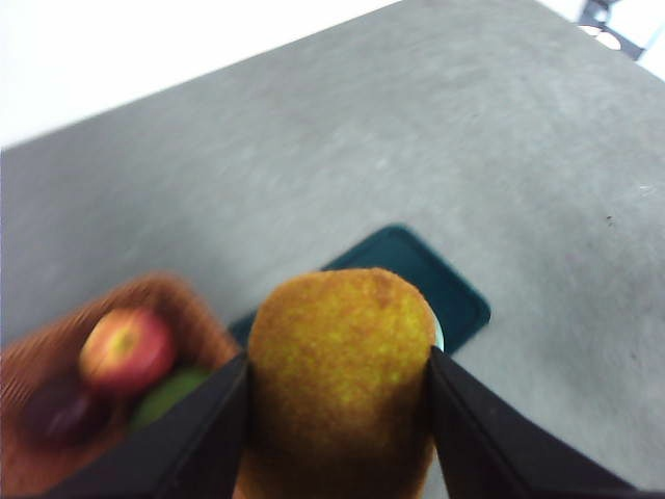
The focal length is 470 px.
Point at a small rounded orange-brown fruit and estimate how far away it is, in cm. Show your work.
Position in the image: (343, 338)
Edges: (252, 382), (422, 385)
Size in the image = √((422 − 252)² + (385 − 382)²) = 170 px
Actual size ≈ 4.0 cm
Distance = focal length × actual size / size in the image = 470 × 4.0 / 170 = 11.1 cm
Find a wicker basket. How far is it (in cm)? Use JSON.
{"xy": [45, 353], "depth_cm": 39.6}
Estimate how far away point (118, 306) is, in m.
0.423
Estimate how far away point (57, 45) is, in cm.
53.7
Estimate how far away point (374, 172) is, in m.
0.631
